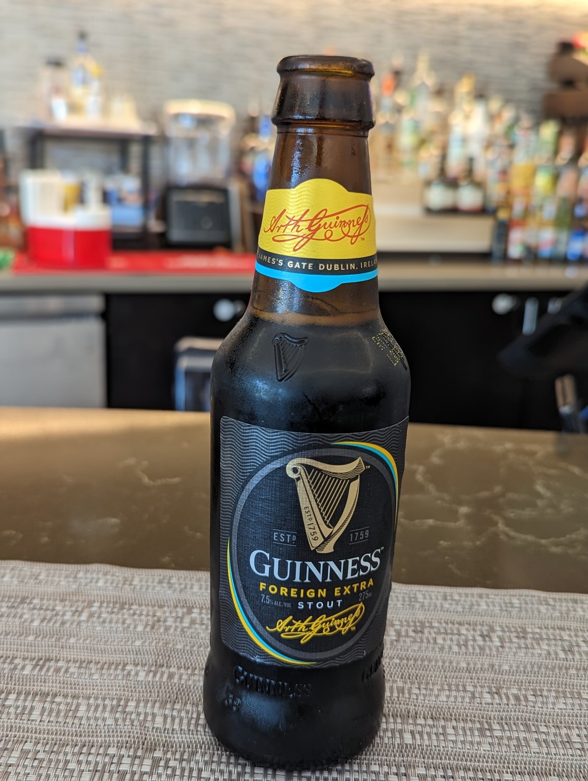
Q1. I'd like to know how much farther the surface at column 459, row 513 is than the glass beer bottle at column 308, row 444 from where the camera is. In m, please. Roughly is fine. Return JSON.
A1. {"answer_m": 0.07}

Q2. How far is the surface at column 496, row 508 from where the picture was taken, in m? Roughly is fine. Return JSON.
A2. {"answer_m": 0.41}

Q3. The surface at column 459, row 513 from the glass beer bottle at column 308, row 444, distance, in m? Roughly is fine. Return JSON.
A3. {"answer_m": 0.09}

